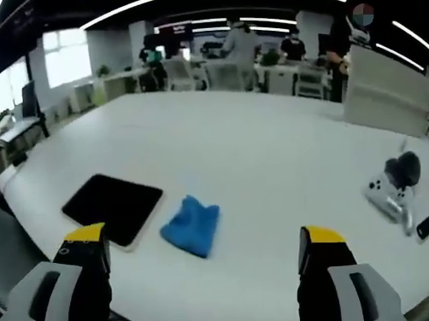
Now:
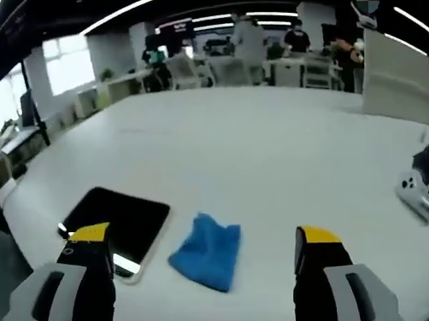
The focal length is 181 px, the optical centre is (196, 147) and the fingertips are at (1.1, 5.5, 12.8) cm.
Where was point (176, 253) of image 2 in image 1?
[167, 226]
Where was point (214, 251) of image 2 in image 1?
[197, 225]
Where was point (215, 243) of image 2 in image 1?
[198, 219]
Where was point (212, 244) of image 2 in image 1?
[196, 220]
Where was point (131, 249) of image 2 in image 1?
[127, 225]
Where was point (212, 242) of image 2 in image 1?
[196, 219]
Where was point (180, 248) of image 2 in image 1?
[170, 221]
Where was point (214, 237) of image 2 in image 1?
[197, 215]
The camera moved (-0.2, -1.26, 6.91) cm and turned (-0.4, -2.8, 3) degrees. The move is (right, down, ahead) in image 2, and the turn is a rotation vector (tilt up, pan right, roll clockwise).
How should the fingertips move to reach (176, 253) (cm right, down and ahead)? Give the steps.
In image 1: (167, 226)
Lens distortion: too large to triangulate
Estimated depth ≈ 22.4 cm
Right of the camera ≈ -2.8 cm
Down from the camera ≈ 15.2 cm
Offset = (right, down, depth) − fingertips = (-2.8, 15.2, 22.4) − (1.1, 5.5, 12.8) = (-3.9, 9.7, 9.6) cm
Is that point where the fingertips would close? no
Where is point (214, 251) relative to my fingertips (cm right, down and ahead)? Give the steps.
In image 1: (197, 225)
Lens distortion: too large to triangulate
Estimated depth ≈ 21.7 cm
Right of the camera ≈ 2.4 cm
Down from the camera ≈ 14.2 cm
Offset = (right, down, depth) − fingertips = (2.4, 14.2, 21.7) − (1.1, 5.5, 12.8) = (1.3, 8.7, 8.9) cm
Is that point where the fingertips would close? no
